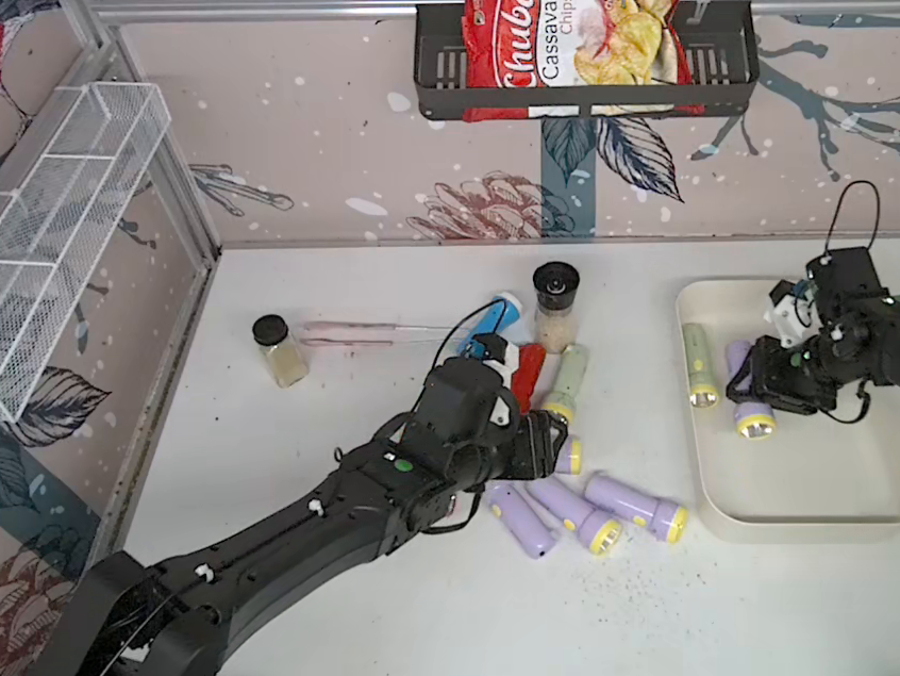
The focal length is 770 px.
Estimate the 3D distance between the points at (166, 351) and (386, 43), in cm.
56.7
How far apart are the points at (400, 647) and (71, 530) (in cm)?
42.7
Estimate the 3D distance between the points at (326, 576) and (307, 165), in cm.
75.9
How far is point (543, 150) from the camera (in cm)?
116.5
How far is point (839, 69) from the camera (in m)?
1.06
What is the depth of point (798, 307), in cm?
84.9
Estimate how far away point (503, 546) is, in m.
0.92
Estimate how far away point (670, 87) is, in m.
0.90
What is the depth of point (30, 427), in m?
0.86
